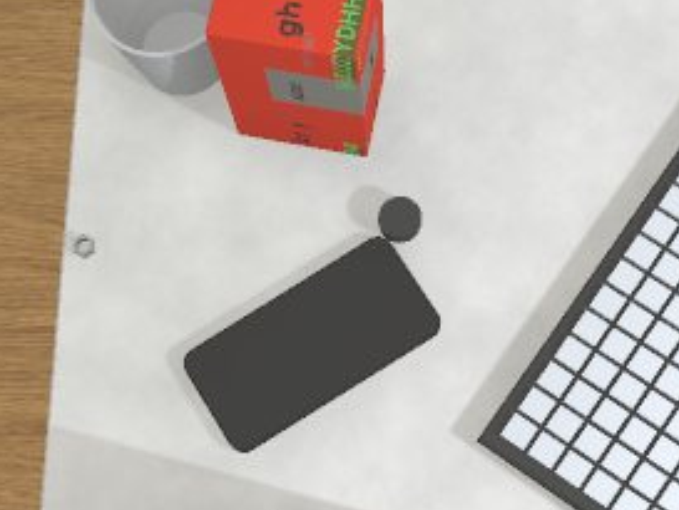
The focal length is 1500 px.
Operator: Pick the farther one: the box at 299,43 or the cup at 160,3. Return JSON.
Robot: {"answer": "cup"}
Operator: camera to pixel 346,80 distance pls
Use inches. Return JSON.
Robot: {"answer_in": 32.8}
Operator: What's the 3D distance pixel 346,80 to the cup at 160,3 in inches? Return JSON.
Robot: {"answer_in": 7.8}
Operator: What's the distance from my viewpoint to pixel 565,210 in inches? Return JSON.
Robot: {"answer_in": 37.4}
